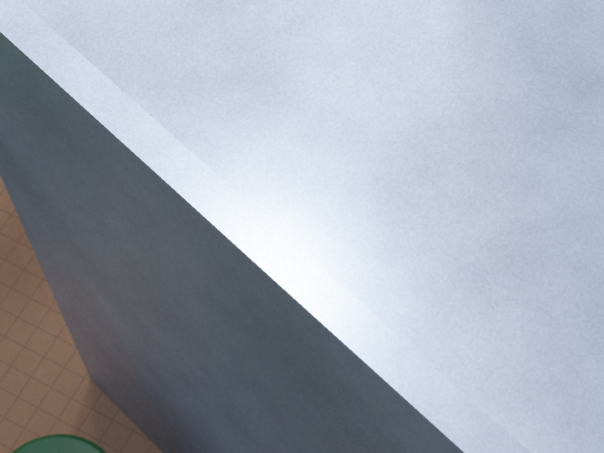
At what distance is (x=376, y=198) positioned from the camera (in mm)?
317

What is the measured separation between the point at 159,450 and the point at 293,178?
0.376 metres

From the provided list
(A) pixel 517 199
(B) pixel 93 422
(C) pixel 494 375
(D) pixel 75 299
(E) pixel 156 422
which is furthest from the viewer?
(B) pixel 93 422

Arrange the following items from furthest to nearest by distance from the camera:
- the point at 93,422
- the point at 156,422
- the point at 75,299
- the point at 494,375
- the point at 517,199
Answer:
the point at 93,422 > the point at 156,422 > the point at 75,299 > the point at 517,199 > the point at 494,375

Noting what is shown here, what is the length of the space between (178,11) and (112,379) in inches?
12.35

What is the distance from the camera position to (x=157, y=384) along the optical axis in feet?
1.750

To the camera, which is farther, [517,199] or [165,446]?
[165,446]

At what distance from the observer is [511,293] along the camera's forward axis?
12.02 inches

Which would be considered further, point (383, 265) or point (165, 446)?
point (165, 446)

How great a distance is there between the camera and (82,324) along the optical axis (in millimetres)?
573

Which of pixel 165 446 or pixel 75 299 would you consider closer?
pixel 75 299

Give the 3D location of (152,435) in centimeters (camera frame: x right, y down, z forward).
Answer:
(-7.7, 10.8, 64.9)

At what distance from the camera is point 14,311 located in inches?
27.57

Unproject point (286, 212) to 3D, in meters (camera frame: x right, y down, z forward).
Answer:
(-0.004, -0.003, 0.315)

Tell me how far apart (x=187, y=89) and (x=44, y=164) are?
0.311 feet

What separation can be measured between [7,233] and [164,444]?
0.553ft

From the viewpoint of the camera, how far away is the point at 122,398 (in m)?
0.640

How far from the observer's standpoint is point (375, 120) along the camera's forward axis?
328mm

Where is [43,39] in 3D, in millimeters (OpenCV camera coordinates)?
(-69, -50, 339)

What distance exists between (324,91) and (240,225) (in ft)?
0.148

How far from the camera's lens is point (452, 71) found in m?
0.334

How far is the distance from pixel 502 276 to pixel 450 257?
1.3 centimetres

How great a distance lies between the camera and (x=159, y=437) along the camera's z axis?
633 mm
